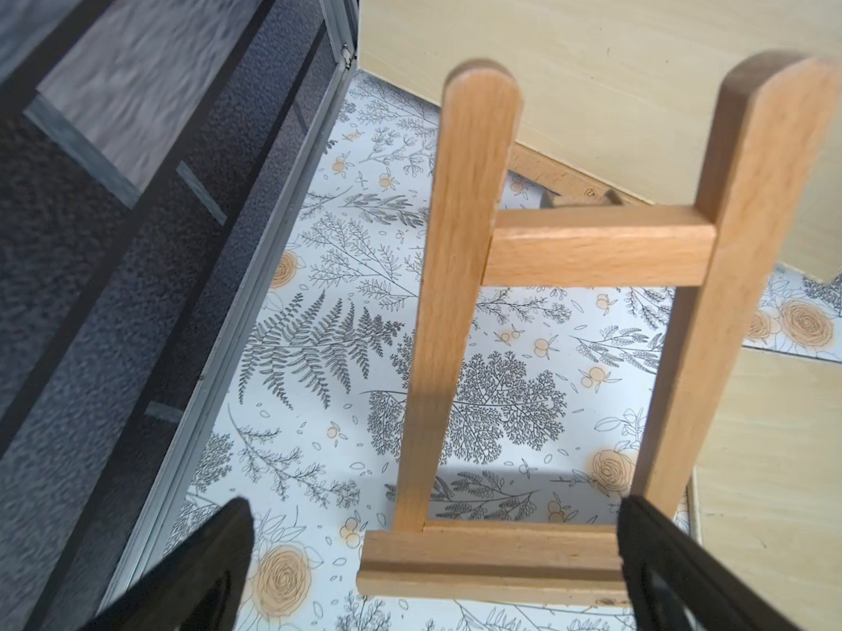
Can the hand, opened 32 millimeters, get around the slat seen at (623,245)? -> Yep
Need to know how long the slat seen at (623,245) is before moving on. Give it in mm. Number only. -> 60
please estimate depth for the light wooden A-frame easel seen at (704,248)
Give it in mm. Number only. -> 103
